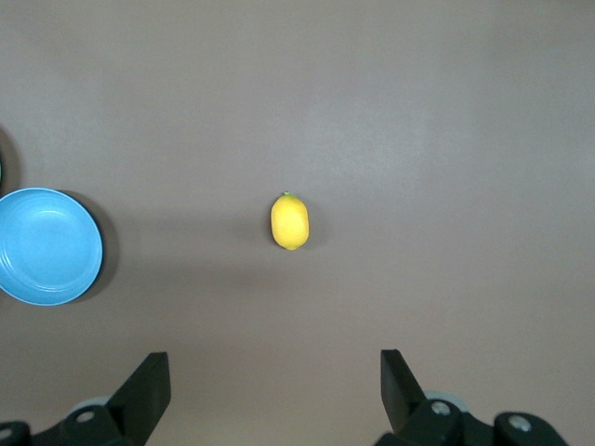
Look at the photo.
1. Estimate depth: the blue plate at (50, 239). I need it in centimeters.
The camera is 60 centimeters from the blue plate at (50, 239).
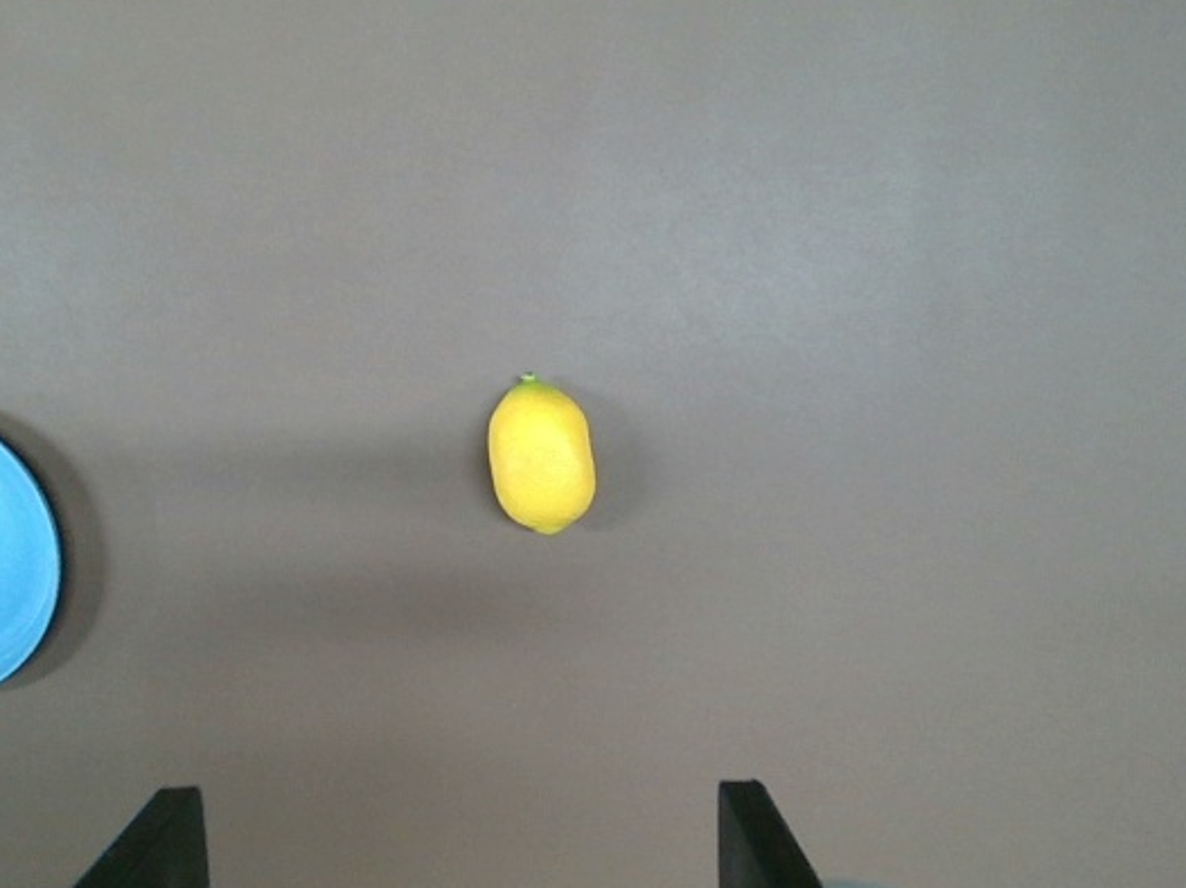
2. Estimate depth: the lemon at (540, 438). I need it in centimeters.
The camera is 48 centimeters from the lemon at (540, 438).
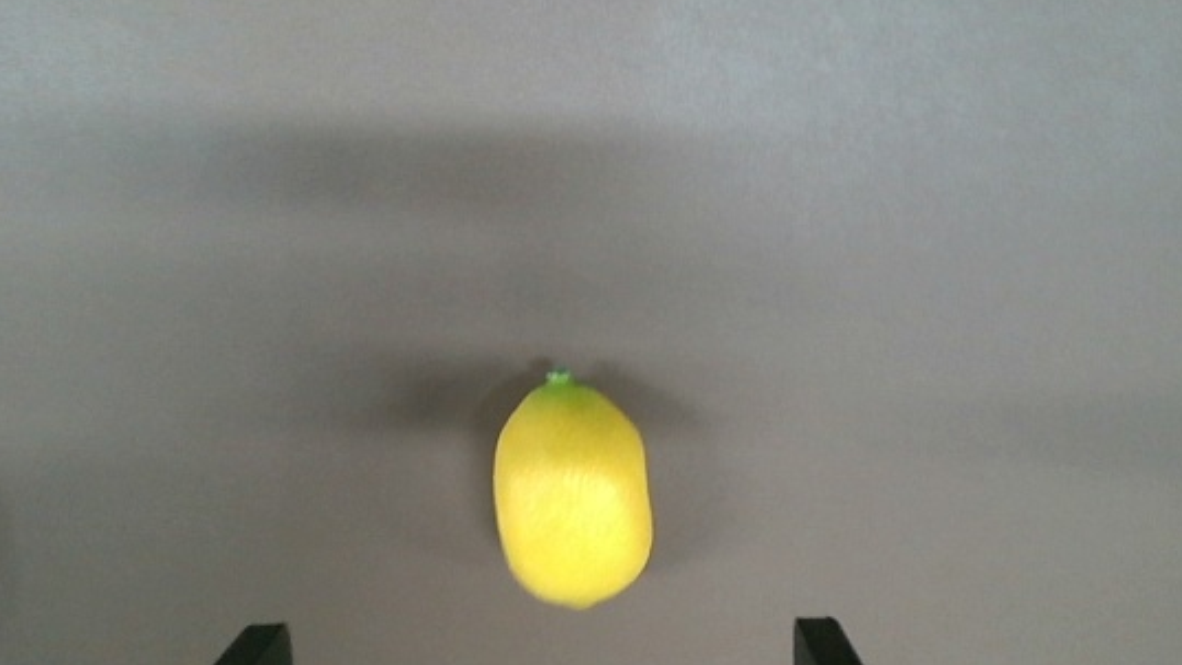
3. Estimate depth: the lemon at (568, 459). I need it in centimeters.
The camera is 30 centimeters from the lemon at (568, 459).
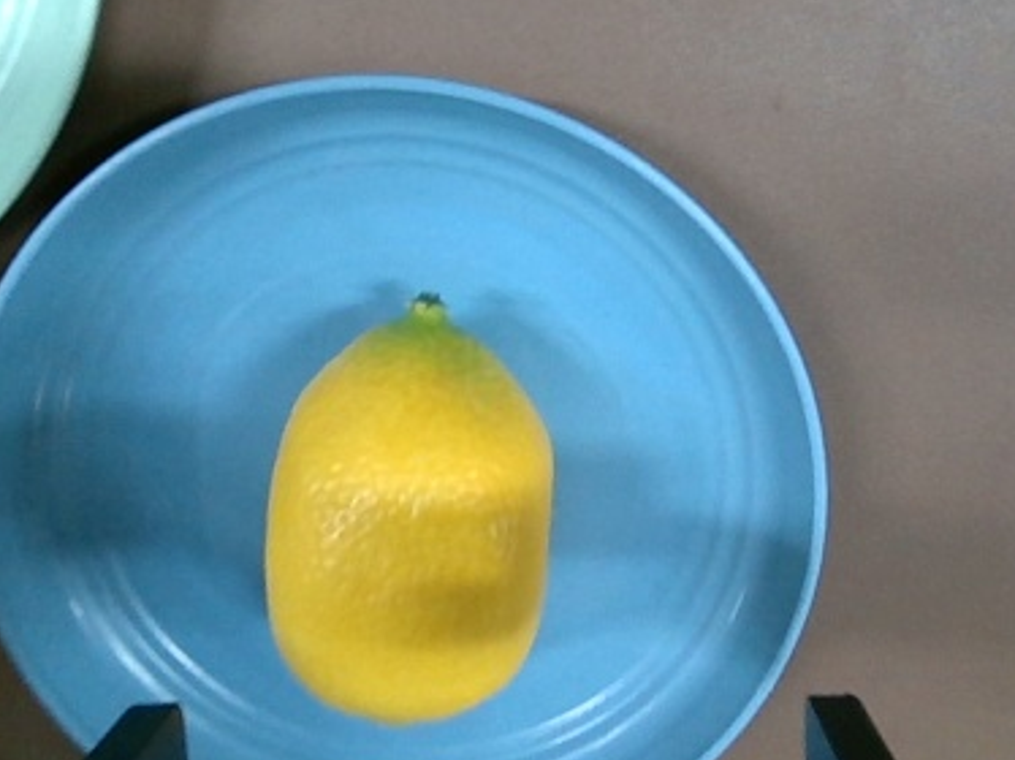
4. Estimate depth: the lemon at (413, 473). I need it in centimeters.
The camera is 20 centimeters from the lemon at (413, 473).
